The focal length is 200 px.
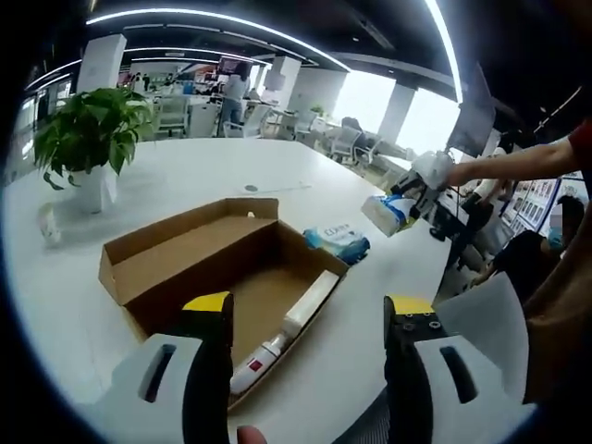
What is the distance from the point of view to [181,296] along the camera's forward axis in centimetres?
21.1

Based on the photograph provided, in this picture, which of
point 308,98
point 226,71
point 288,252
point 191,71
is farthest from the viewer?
point 308,98

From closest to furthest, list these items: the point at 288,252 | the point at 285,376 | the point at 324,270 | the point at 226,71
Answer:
the point at 285,376 < the point at 324,270 < the point at 288,252 < the point at 226,71

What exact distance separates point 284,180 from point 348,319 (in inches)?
21.02

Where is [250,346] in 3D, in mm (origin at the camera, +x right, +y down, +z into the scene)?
(-77, 185, 223)

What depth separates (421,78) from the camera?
11.841 ft

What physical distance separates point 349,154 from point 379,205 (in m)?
3.302

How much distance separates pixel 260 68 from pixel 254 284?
7180 millimetres

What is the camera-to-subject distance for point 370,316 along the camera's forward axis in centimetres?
32.7

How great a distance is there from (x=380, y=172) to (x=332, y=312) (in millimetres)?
4508

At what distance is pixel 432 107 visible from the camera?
12.375 ft

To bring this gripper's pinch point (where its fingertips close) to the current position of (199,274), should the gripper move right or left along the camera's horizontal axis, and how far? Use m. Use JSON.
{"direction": "left", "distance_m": 0.140}

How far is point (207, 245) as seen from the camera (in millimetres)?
271

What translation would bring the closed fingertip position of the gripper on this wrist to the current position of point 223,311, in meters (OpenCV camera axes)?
(-0.038, -0.002, -0.040)

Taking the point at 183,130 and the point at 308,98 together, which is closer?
the point at 183,130

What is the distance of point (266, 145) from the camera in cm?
106.4

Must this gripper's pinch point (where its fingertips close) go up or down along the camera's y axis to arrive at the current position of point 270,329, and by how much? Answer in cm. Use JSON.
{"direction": "down", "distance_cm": 12.2}

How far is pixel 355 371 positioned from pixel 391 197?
1.193ft

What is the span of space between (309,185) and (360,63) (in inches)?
236.42

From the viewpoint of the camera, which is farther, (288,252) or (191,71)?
(191,71)

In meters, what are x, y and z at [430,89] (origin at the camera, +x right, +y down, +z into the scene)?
(3.344, -3.341, 3.583)

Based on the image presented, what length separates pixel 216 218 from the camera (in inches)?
15.92

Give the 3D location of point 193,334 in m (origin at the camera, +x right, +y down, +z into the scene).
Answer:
(-0.046, 0.050, 0.061)

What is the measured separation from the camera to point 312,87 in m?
5.648

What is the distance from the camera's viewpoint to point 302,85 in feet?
19.014

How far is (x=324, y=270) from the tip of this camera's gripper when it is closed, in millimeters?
208
